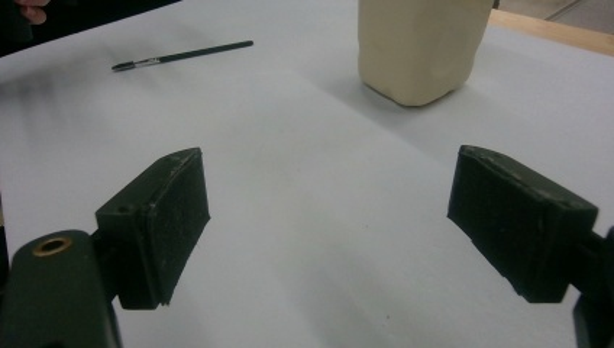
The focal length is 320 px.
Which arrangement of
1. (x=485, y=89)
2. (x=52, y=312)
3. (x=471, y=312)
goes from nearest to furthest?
(x=52, y=312) → (x=471, y=312) → (x=485, y=89)

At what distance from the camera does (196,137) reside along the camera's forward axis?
0.28 m

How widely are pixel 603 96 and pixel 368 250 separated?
245 mm

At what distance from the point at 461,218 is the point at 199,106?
27.3 cm

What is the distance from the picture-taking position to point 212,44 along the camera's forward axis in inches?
15.94

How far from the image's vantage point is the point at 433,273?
170mm

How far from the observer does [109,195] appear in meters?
0.24

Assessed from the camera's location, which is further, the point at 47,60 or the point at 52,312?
the point at 47,60

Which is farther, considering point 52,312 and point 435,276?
point 435,276

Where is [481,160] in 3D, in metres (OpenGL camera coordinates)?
(0.049, 0.004, -0.087)

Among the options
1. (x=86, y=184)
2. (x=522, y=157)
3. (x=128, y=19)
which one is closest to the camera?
(x=522, y=157)

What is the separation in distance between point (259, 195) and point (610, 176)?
0.748ft

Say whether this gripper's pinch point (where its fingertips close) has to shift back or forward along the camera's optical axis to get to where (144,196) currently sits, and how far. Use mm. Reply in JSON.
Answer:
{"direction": "back", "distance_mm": 41}

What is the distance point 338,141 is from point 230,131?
0.313 feet

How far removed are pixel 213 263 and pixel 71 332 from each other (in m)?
0.15

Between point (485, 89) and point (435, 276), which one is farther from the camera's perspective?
point (485, 89)

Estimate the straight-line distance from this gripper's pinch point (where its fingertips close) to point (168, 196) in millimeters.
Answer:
56

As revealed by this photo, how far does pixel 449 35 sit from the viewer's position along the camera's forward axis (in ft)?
0.75

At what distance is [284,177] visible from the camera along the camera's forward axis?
23.1 cm

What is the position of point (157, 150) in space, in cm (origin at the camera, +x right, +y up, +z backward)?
(-12.8, 2.0, -26.9)

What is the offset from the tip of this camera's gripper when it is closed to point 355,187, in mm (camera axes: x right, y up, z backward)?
(25, -3, -105)

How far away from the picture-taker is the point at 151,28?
0.46m

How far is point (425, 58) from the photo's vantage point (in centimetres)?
23.6

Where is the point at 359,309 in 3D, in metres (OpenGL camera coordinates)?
(0.027, -0.069, -0.161)

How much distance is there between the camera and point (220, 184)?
233mm

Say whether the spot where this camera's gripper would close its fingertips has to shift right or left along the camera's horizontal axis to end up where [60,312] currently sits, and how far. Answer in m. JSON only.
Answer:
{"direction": "left", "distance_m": 0.048}

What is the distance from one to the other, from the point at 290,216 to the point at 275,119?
0.11 metres
